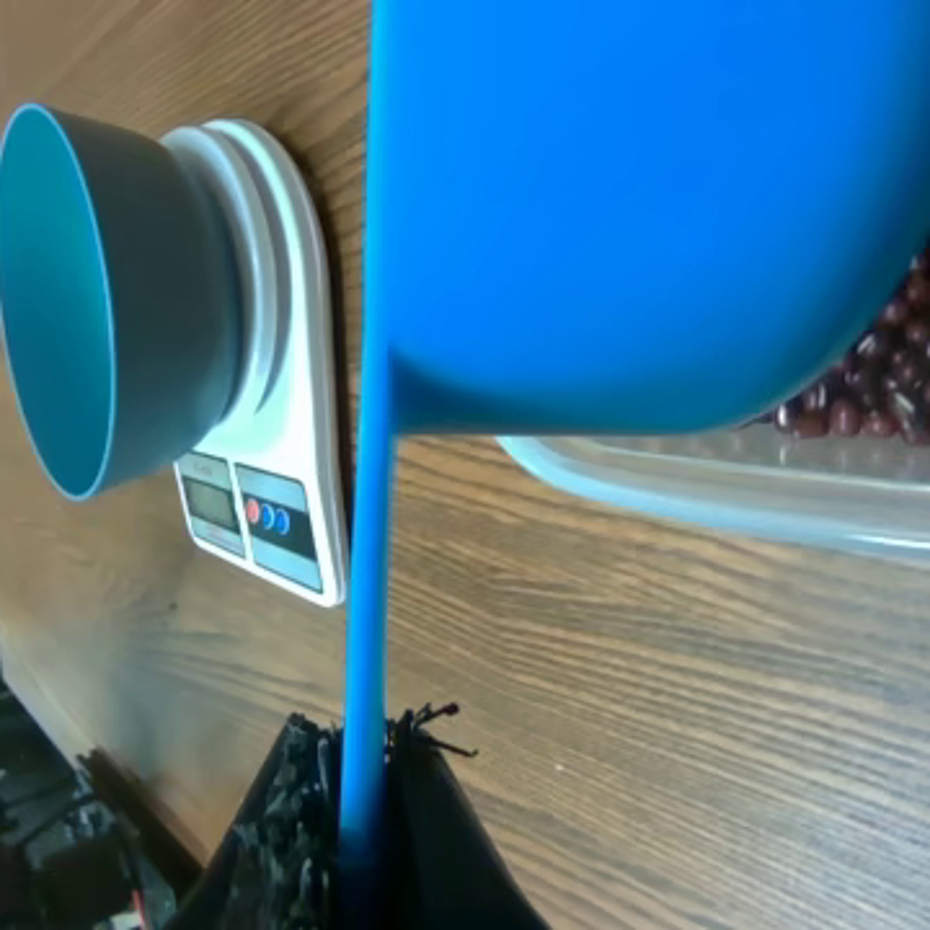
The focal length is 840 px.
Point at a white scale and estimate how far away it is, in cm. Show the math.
Location: (259, 476)
Edges: (235, 121), (265, 577)
Size in pixels = √((265 - 235)² + (577 - 121)²) = 457 px
Real size ≈ 21.5 cm
Depth = focal length × real size / size in pixels = 840 × 21.5 / 457 = 39.5 cm
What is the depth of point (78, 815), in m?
0.659
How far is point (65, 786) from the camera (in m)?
0.692
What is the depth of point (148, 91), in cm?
49.2
